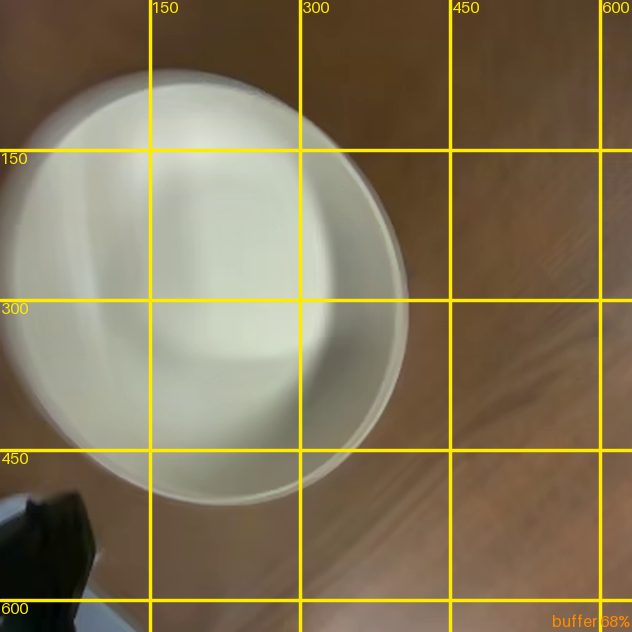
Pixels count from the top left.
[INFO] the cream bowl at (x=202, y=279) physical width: 251 mm
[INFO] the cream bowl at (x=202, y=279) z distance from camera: 317 mm
